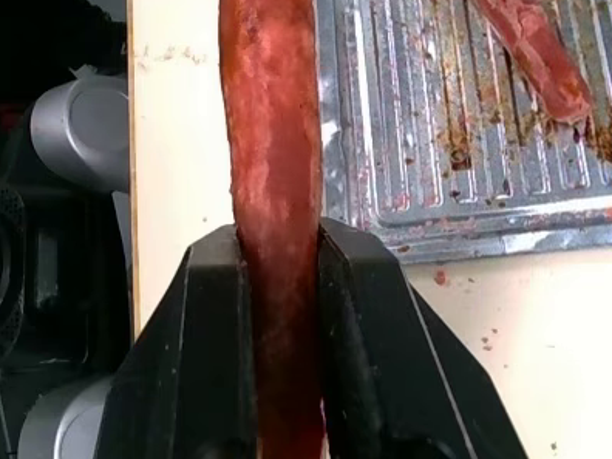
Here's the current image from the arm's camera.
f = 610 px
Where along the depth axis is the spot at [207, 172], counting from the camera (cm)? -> 26.3 cm.
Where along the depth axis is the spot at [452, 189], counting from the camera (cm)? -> 22.7 cm.
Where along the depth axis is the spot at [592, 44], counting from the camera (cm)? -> 22.1 cm.
